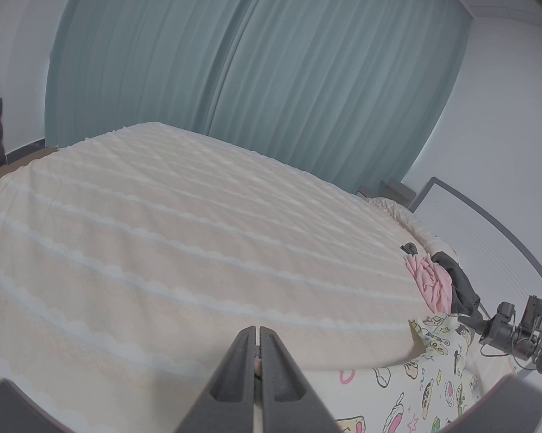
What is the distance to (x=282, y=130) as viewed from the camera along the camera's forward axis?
1215mm

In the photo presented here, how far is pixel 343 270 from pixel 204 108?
124.8 cm

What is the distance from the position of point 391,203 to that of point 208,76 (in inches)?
58.64

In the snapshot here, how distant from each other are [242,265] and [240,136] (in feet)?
3.743

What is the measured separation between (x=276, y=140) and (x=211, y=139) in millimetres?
516

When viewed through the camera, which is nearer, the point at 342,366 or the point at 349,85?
the point at 342,366

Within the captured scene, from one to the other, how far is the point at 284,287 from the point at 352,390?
16.0cm

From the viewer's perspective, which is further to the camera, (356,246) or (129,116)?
(129,116)

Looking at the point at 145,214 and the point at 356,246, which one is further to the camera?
the point at 356,246

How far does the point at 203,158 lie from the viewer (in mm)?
583

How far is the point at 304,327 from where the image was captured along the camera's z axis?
21.0 cm

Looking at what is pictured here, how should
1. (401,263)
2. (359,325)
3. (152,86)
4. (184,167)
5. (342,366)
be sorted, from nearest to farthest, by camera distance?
1. (342,366)
2. (359,325)
3. (184,167)
4. (401,263)
5. (152,86)

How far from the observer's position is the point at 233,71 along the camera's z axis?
0.983 metres

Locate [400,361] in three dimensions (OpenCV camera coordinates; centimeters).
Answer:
(22.1, 22.8, 20.8)

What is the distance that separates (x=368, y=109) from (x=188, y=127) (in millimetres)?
1277

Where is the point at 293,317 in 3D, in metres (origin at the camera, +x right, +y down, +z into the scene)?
(0.032, 0.131, 0.217)

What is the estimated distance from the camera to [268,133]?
1.217 metres

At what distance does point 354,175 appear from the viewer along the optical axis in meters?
1.458

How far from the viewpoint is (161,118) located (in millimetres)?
1043

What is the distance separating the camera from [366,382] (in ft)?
0.452

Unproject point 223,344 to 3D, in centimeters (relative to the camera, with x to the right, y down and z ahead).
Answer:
(-4.6, 12.8, 15.3)

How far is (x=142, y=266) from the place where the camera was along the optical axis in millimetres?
185

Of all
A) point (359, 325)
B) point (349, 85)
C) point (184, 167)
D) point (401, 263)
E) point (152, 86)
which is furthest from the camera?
point (349, 85)
